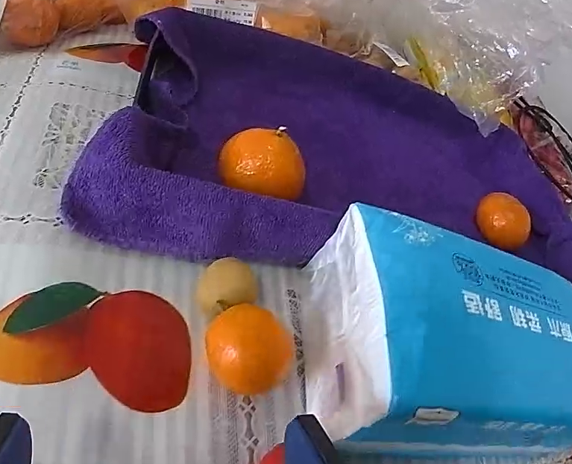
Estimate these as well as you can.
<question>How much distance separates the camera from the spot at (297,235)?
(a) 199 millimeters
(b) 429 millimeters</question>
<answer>(a) 199 millimeters</answer>
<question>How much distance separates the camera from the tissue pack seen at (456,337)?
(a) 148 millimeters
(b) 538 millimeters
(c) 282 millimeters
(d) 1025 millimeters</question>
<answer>(a) 148 millimeters</answer>
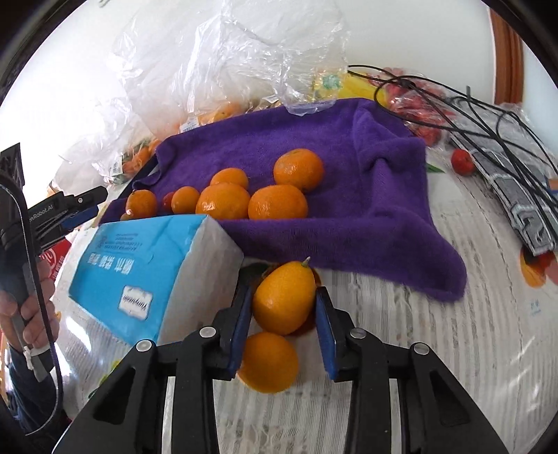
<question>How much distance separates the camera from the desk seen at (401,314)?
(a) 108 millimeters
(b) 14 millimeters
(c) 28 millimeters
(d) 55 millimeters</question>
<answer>(a) 108 millimeters</answer>
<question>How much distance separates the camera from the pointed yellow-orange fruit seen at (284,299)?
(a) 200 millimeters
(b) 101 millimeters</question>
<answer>(b) 101 millimeters</answer>
